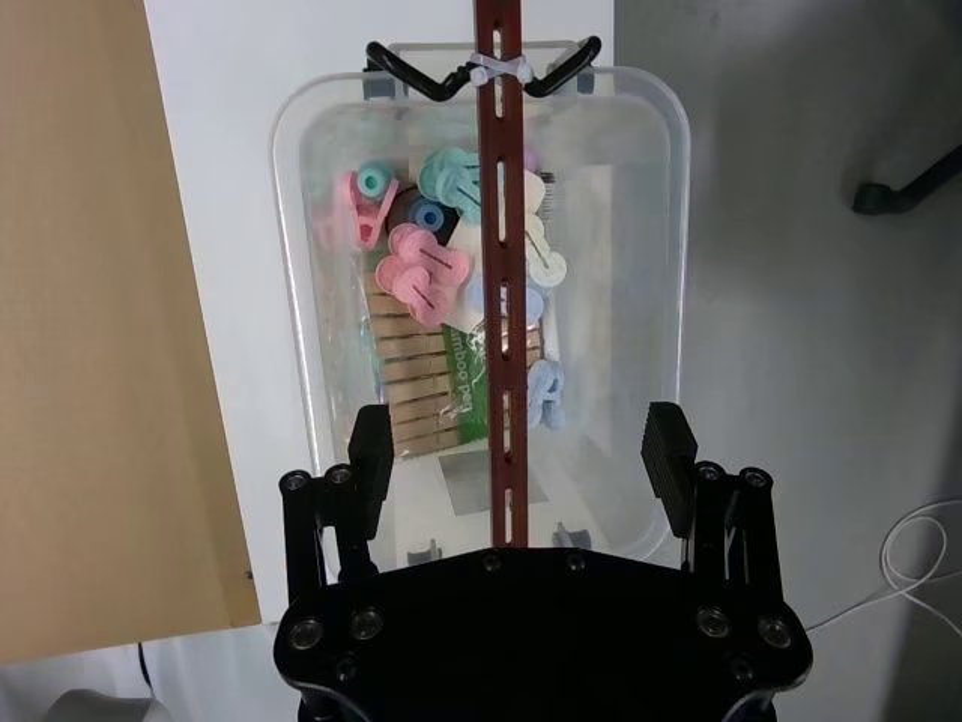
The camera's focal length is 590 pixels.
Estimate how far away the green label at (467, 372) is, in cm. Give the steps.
Physical size ≈ 8.1 cm
Edge pixels: (461, 333), (478, 439)
Size in pixels = √((478 − 461)² + (439 − 333)²) = 107 px
Depth = focal length × physical size / size in pixels = 590 × 8.1 / 107 = 44.7 cm
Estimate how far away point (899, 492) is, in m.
1.27
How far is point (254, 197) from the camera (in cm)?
40.4
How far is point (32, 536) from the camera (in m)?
0.47
